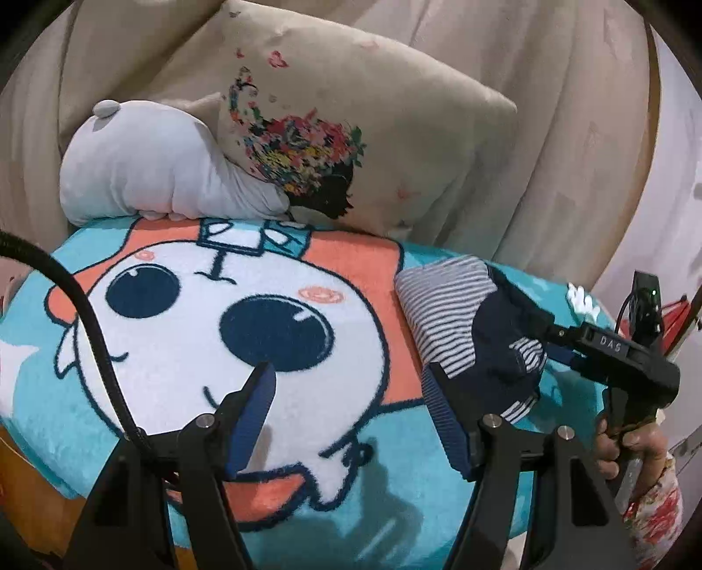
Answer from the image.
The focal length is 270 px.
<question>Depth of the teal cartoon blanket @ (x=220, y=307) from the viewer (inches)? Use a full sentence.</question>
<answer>The camera sees the teal cartoon blanket @ (x=220, y=307) at a depth of 9.4 inches.</answer>
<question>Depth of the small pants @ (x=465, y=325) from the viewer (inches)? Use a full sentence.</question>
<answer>The camera sees the small pants @ (x=465, y=325) at a depth of 8.8 inches.</answer>
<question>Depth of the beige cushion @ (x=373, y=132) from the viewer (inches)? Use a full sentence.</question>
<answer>The camera sees the beige cushion @ (x=373, y=132) at a depth of 9.9 inches.</answer>
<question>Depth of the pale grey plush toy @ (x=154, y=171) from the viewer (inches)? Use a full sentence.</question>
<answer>The camera sees the pale grey plush toy @ (x=154, y=171) at a depth of 10.2 inches.</answer>
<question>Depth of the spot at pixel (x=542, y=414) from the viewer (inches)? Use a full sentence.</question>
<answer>The camera sees the spot at pixel (x=542, y=414) at a depth of 7.9 inches.</answer>
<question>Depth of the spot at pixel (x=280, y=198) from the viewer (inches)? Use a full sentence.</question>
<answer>The camera sees the spot at pixel (x=280, y=198) at a depth of 13.5 inches.</answer>
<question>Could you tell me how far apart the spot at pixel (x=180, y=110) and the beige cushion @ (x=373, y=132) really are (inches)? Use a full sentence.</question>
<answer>A string stretched from the spot at pixel (x=180, y=110) to the beige cushion @ (x=373, y=132) would measure 11.2 inches.</answer>
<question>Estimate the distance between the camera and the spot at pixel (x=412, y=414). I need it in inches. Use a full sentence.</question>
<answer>The depth of the spot at pixel (x=412, y=414) is 7.5 inches.</answer>
